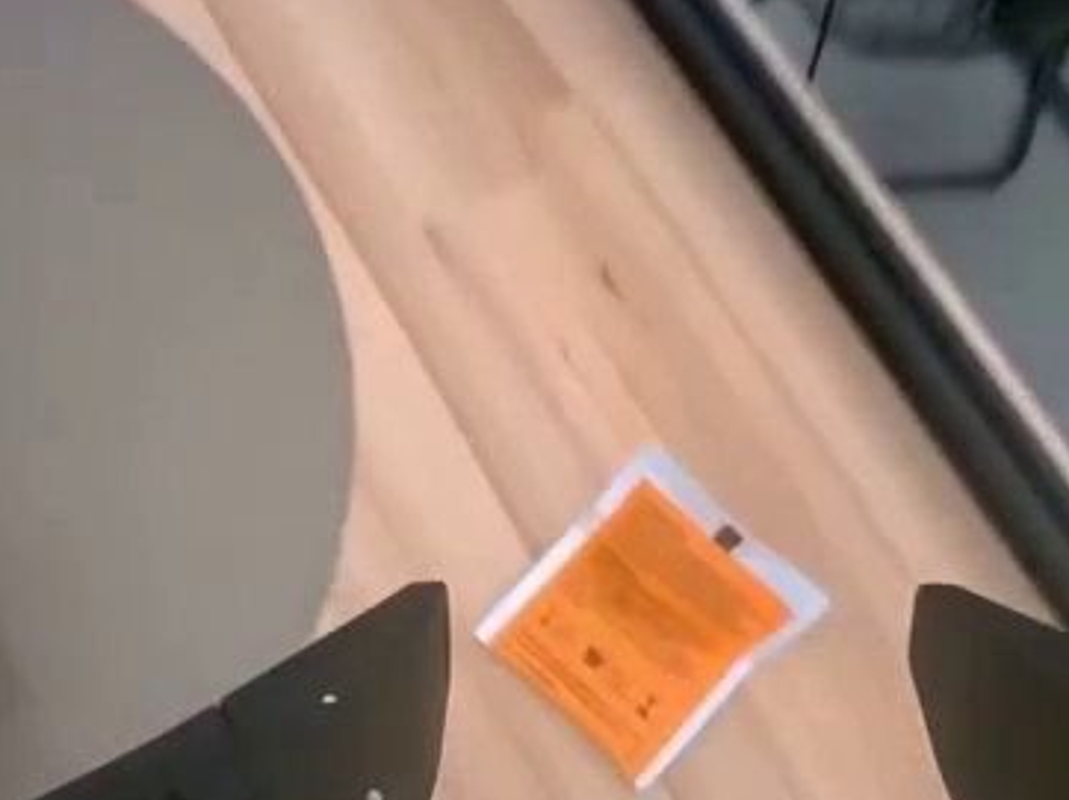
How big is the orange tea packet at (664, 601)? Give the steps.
True size ≈ 7.1 cm
Endpoints: (561, 711), (734, 529)
Apparent size = sqrt((734 - 561)^2 + (711 - 529)^2) = 251 px
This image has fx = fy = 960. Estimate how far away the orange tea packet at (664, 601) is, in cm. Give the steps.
Distance from the camera = focal length * true size / apparent size = 960 * 7.1 / 251 = 27.2 cm
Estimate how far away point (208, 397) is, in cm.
28.1
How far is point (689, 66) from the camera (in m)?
0.337
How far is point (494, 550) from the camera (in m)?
0.282
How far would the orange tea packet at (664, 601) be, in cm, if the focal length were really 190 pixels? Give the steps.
Distance from the camera = focal length * true size / apparent size = 190 * 7.1 / 251 = 5.4 cm
